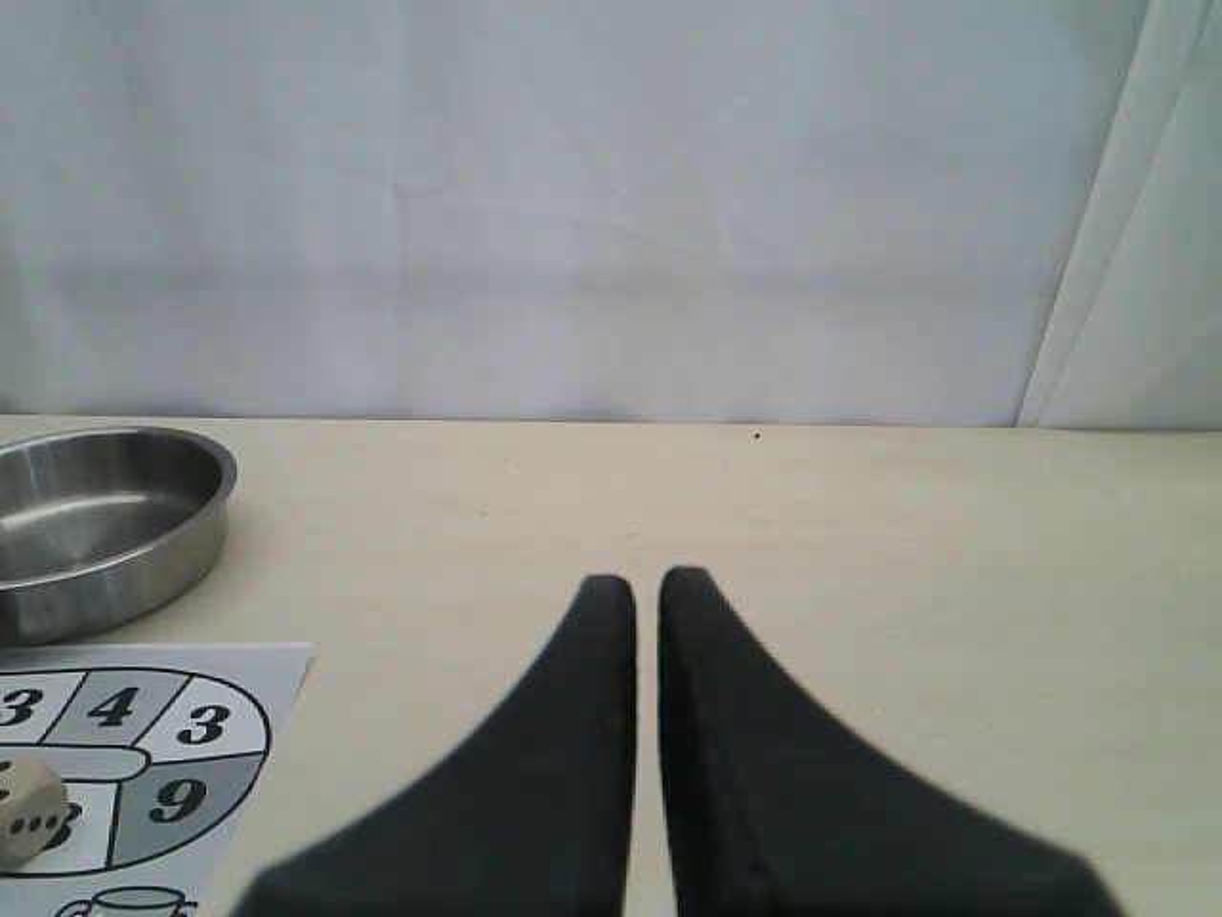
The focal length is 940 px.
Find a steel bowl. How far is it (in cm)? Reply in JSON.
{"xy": [111, 514], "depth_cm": 57.8}
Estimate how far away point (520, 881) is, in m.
0.053
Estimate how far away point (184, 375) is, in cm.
71.4
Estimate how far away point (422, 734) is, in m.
0.416
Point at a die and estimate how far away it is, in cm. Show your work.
Position in the image: (31, 788)
Endpoints: (34, 757), (34, 854)
Apparent span = 854 - 757 = 97 px
True span ~ 3.5 cm
Depth = focal length * true span / apparent span = 940 * 3.5 / 97 = 33.9 cm
